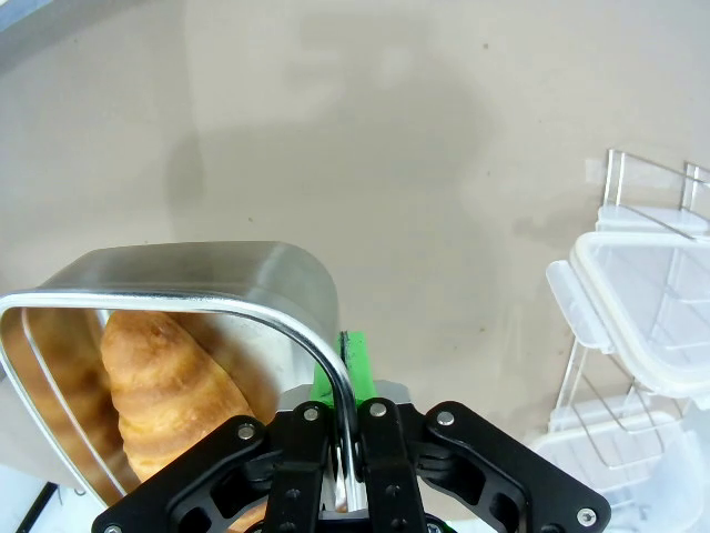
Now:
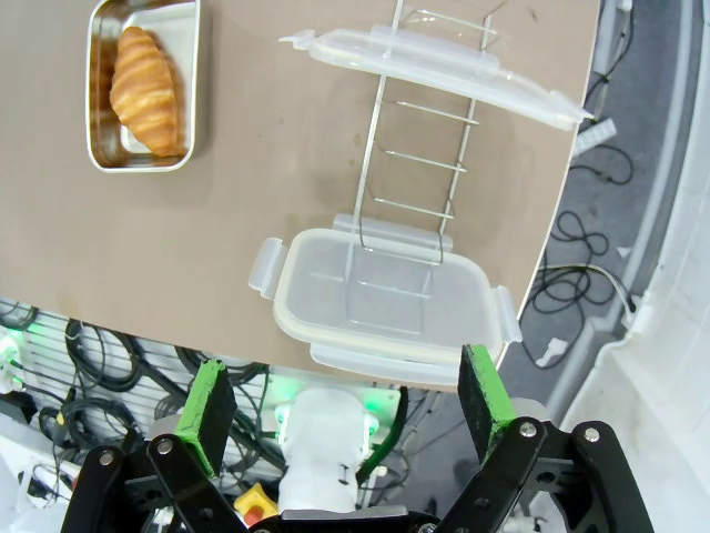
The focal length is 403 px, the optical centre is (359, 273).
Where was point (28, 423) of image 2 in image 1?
out of view
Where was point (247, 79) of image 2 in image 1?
[419, 286]
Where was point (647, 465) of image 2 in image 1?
out of view
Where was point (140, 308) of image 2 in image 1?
hidden
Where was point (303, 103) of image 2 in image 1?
[499, 305]
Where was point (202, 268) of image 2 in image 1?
hidden
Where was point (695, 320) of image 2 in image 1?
out of view
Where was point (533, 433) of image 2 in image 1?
on the gripper
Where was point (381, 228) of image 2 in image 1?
[581, 405]
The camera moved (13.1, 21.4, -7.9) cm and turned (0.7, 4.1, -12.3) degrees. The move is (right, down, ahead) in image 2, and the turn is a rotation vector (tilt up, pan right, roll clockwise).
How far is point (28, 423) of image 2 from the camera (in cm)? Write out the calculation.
Match in image 1: out of view, so can't triangulate
Depth by eye ≈ 71.1 cm
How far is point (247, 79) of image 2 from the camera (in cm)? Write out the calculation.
Match in image 1: (419, 286)
Lens distortion: too large to triangulate
Depth by eye ≈ 36.3 cm
